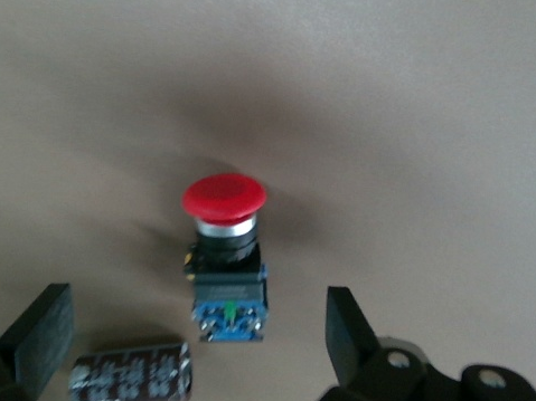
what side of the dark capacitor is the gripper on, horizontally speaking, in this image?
Right.
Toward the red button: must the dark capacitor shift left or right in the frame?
Right.
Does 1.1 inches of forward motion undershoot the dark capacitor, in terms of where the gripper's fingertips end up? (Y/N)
Y.
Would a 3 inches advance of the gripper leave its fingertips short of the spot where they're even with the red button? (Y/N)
N.
